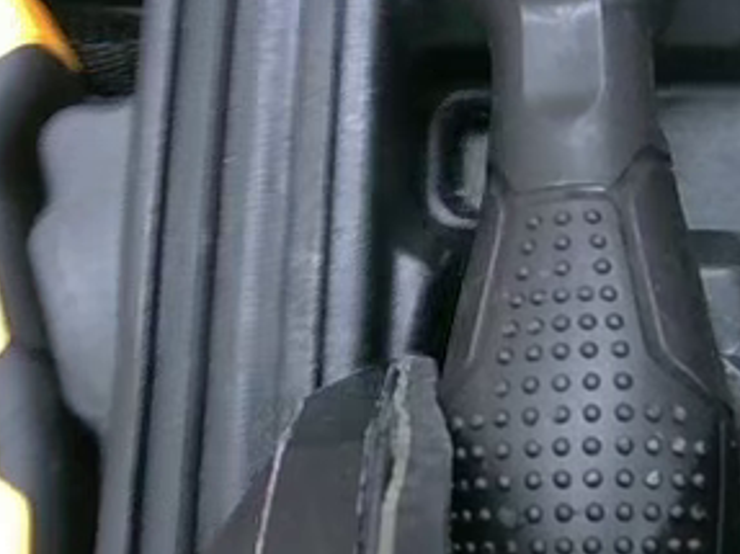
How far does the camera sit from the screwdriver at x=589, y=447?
roughly 8 cm
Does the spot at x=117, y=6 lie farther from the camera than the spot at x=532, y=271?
yes
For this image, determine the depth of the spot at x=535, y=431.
roughly 8 cm
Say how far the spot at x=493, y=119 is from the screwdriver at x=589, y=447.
roughly 4 cm
